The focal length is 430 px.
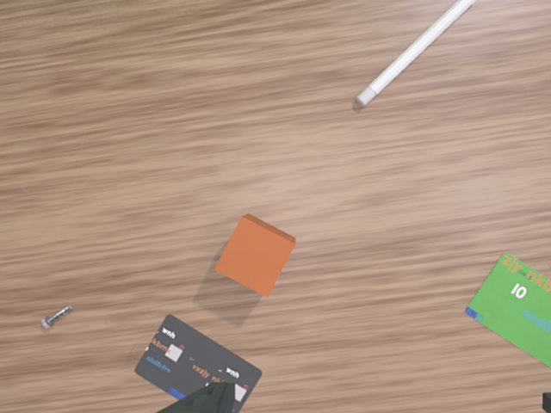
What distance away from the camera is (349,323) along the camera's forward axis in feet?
1.07

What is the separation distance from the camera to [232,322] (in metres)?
0.33

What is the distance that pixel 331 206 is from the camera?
0.32 meters

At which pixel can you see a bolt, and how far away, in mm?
(50, 320), 331 mm

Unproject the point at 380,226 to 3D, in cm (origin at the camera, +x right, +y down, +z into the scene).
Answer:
(7.8, 1.5, 32.2)

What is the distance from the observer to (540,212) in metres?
0.32

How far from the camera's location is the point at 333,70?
32.0cm

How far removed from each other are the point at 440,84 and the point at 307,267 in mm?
166

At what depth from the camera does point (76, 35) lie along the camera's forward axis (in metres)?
0.33

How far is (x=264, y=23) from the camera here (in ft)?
1.05

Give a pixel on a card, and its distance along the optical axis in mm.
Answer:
(194, 363), 332 mm

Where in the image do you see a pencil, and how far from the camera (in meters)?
[413, 51], 0.309 meters

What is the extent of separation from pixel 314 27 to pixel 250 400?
285 mm

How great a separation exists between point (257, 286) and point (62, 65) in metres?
0.22

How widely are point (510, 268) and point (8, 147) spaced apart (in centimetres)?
39.0

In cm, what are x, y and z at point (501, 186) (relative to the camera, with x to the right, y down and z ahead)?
(16.5, -1.5, 31.7)

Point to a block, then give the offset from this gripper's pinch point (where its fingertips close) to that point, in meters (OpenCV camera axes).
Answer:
(256, 254), offset (-0.040, -0.015, 0.180)

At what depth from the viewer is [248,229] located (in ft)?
0.94
